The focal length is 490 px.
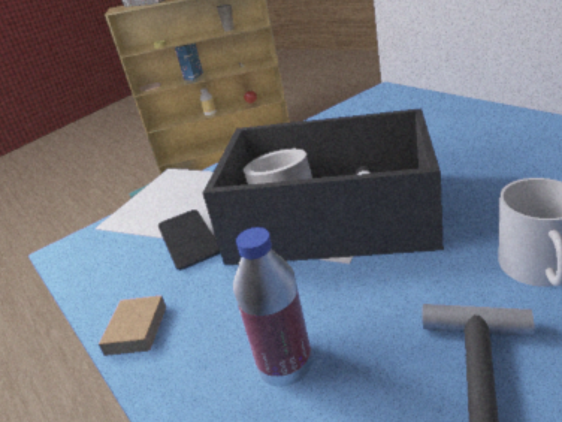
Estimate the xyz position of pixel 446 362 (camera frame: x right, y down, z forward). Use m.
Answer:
(0.167, 0.152, 0.496)

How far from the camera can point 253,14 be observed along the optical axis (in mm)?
2313

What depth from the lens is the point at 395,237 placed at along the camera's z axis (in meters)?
0.630

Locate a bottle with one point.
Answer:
(271, 310)

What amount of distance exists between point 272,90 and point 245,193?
2.002 m

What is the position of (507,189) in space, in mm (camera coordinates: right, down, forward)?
(272, -26, 564)

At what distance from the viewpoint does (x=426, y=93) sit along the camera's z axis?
1090 mm

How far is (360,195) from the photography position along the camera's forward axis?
0.601 m

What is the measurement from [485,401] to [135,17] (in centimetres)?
226.3

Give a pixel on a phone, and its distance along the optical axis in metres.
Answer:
[189, 240], 0.752 metres

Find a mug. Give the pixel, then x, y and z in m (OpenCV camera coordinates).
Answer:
(540, 237), at (0.282, 0.028, 0.514)

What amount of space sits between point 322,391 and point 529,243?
0.900 ft

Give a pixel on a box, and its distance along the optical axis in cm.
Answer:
(133, 325), 60.5 cm

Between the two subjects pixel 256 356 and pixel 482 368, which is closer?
pixel 482 368

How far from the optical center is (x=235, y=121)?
2.582 metres

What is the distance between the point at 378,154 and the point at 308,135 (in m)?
0.118

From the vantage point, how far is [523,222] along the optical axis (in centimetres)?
51.6

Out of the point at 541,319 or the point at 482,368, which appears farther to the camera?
the point at 541,319

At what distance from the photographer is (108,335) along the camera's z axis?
1.965 feet

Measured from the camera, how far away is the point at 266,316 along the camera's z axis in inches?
18.24
